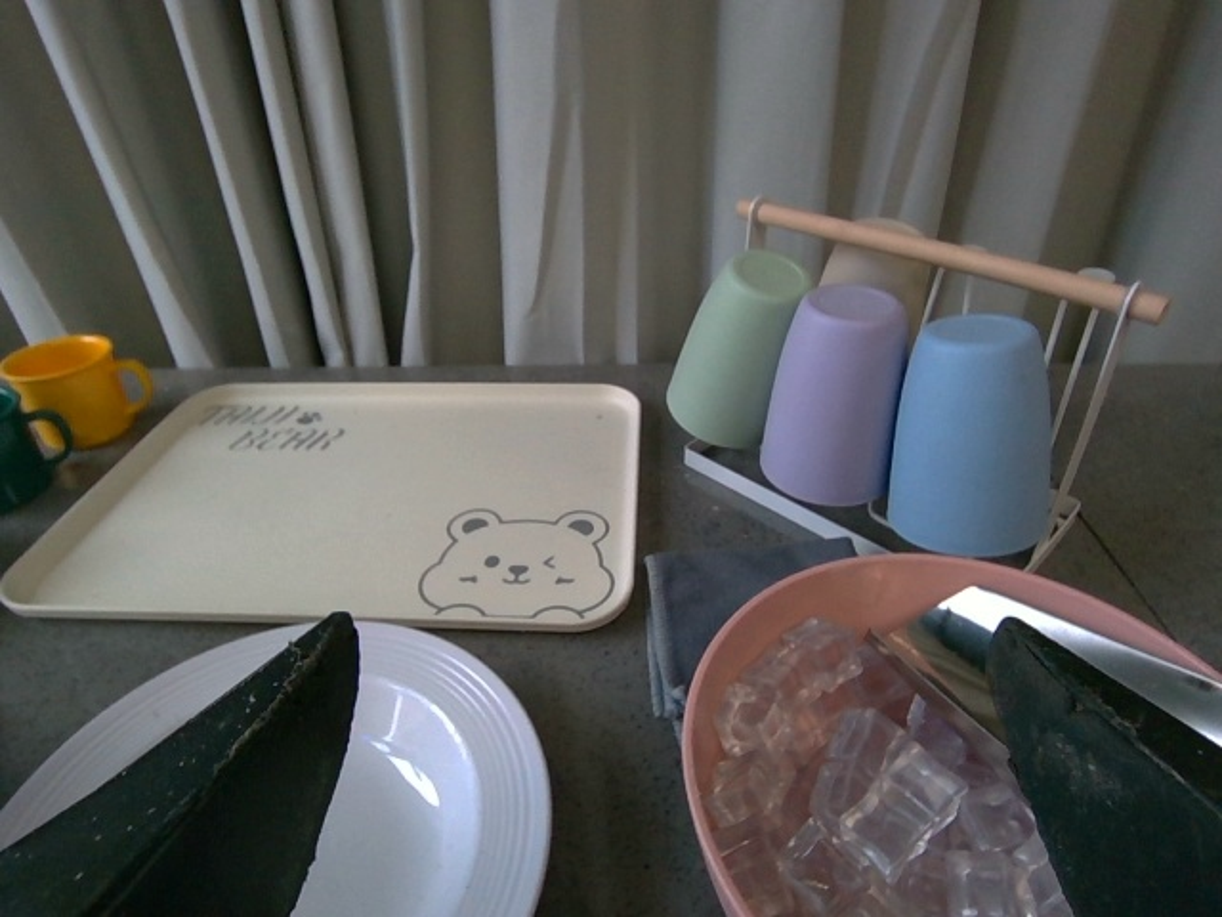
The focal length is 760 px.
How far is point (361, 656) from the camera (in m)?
0.369
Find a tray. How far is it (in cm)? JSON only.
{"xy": [426, 505], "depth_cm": 51.7}
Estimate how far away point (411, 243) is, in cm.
64.5
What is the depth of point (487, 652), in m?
0.408
